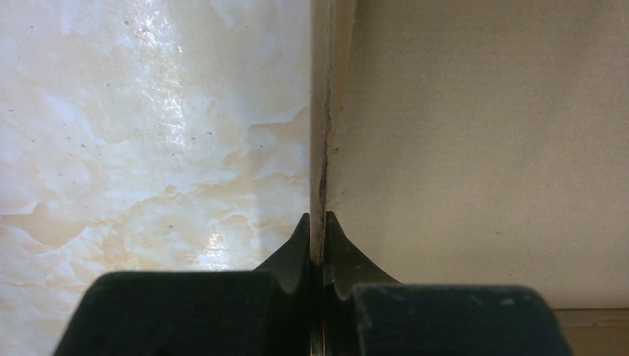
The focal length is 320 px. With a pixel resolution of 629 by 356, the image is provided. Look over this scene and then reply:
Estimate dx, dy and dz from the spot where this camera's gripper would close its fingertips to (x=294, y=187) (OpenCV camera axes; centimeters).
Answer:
(-1.3, -1.5, 1.2)

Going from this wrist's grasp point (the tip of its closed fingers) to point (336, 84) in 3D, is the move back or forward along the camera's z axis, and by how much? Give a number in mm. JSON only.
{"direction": "back", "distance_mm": 22}

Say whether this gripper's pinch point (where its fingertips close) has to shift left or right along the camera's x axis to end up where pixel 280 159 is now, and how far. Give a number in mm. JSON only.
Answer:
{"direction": "left", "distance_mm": 18}

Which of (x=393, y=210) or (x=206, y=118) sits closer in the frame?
(x=206, y=118)

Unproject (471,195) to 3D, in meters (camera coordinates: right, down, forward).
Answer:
(0.075, 0.009, 0.159)

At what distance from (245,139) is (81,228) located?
11.3 cm

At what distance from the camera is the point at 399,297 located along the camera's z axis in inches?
1.27

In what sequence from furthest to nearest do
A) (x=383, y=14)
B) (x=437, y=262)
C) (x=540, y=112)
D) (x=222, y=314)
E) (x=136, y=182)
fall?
1. (x=437, y=262)
2. (x=136, y=182)
3. (x=540, y=112)
4. (x=383, y=14)
5. (x=222, y=314)

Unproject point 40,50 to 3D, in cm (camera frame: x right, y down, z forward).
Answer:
(-10.7, -4.9, 12.2)

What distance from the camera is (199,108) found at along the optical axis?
136mm

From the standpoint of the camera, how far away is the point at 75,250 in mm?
185

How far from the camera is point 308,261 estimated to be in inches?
3.53

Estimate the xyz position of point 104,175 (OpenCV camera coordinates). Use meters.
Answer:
(-0.105, -0.001, 0.155)

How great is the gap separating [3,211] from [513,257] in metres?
0.28

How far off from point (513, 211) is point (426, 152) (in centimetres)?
6.4

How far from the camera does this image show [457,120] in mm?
137

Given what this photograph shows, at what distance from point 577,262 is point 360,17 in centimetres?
18.9

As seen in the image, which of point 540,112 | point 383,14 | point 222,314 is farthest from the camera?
point 540,112

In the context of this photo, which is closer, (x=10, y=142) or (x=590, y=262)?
(x=10, y=142)

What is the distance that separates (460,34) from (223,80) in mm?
94

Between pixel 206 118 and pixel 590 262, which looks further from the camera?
pixel 590 262

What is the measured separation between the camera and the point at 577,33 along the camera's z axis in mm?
120

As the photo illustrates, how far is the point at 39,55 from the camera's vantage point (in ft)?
0.40

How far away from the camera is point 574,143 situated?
0.15 m

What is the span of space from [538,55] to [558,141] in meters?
0.04

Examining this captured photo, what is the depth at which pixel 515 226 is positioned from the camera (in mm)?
171

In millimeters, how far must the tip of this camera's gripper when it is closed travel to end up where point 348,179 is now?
23
